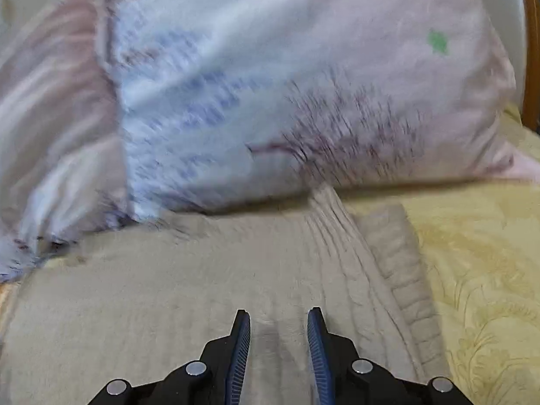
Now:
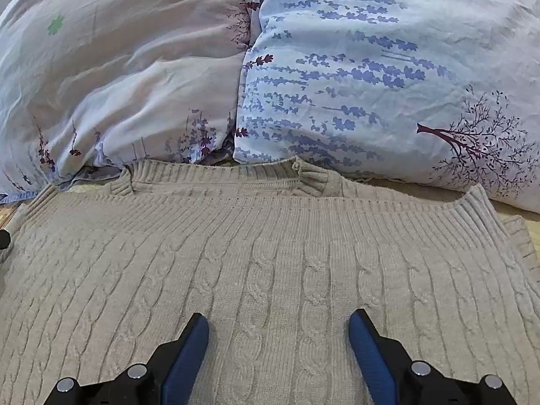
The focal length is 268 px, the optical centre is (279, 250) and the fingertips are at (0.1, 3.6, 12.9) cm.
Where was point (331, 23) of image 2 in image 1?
[155, 87]
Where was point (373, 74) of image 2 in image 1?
[197, 119]
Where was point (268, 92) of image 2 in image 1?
[135, 166]
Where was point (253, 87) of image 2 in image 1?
[127, 162]
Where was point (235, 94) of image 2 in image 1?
[122, 167]
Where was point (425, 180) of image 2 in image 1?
[293, 191]
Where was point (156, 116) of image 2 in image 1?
[77, 202]
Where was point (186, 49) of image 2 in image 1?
[81, 141]
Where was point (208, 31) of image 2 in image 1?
[90, 121]
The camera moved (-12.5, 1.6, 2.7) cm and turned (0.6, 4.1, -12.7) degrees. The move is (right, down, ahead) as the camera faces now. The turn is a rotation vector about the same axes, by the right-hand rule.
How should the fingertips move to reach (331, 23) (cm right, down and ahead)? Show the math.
Match in image 1: (155, 87)
Lens distortion: too large to triangulate
Estimated depth ≈ 14.8 cm
Right of the camera ≈ 4.0 cm
Down from the camera ≈ -17.6 cm
From the fingertips = (right, down, depth) - fingertips = (4.0, -17.6, 14.8) - (0.1, 3.6, 12.9) = (3.9, -21.2, 1.9) cm
Between the fingers? no
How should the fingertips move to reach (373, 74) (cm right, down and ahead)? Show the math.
Match in image 1: (197, 119)
Lens distortion: too large to triangulate
Estimated depth ≈ 16.0 cm
Right of the camera ≈ 7.0 cm
Down from the camera ≈ -13.2 cm
From the fingertips = (right, down, depth) - fingertips = (7.0, -13.2, 16.0) - (0.1, 3.6, 12.9) = (6.9, -16.8, 3.1) cm
Between the fingers? no
